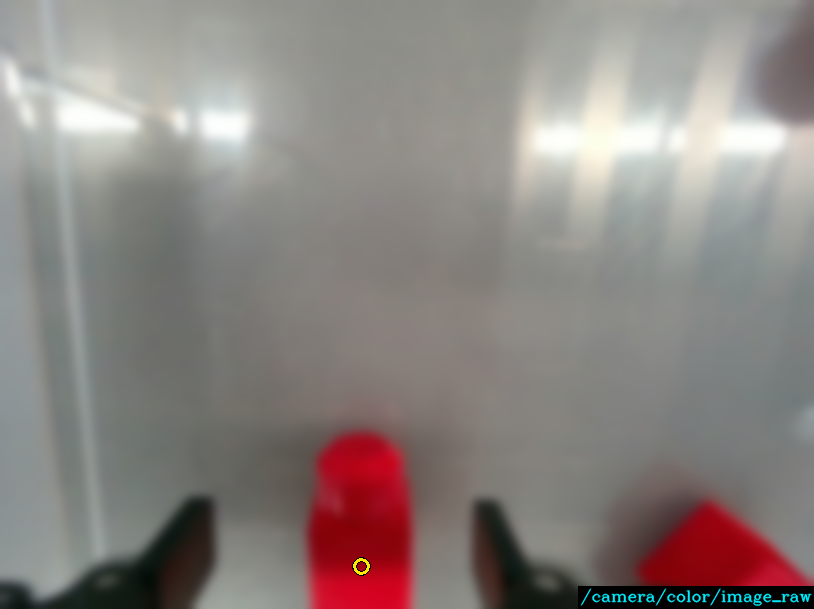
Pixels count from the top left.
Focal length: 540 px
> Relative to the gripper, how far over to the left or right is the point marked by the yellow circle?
right by 6 millimeters
